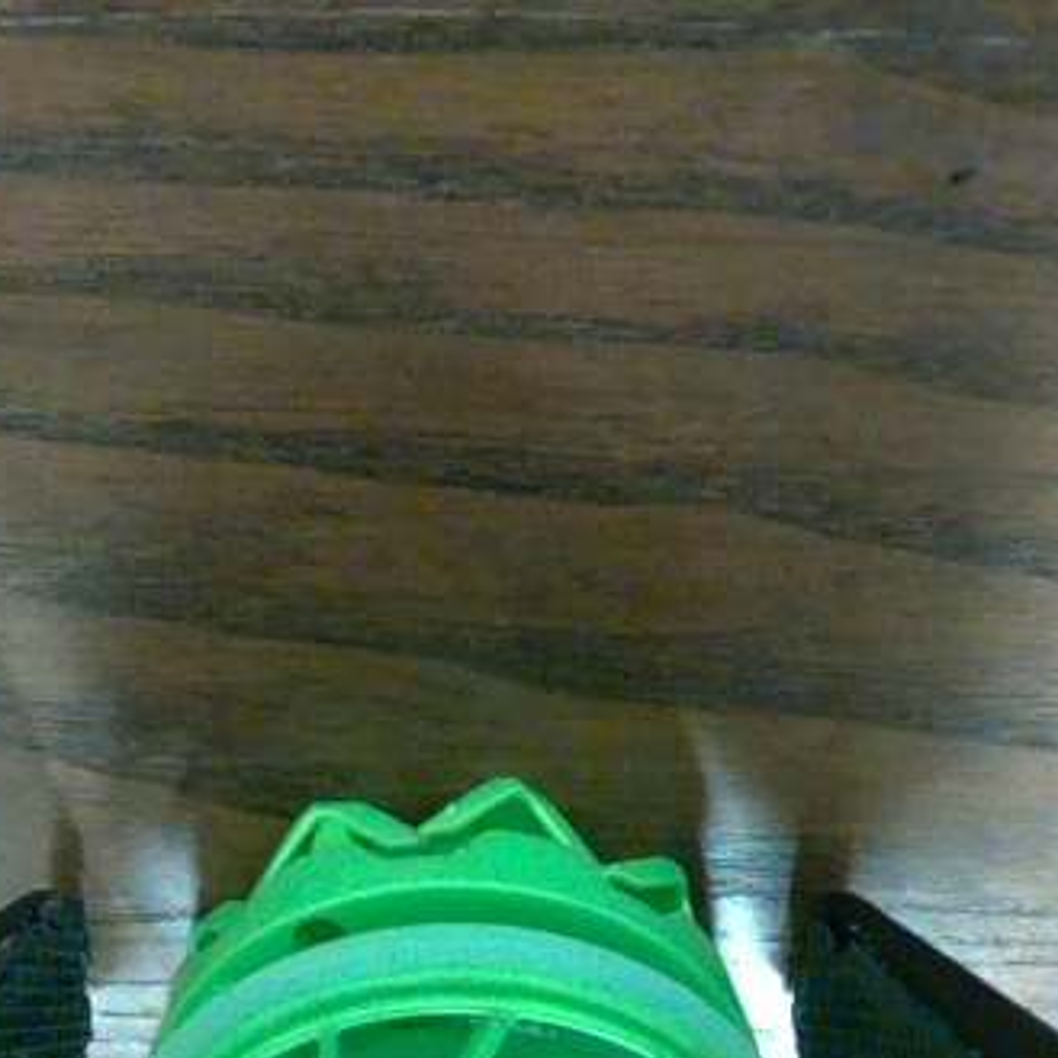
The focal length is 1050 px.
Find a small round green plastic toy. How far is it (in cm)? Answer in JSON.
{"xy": [458, 998], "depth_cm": 7.0}
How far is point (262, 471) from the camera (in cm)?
8.1
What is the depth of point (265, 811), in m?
0.092
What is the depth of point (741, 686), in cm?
8.7
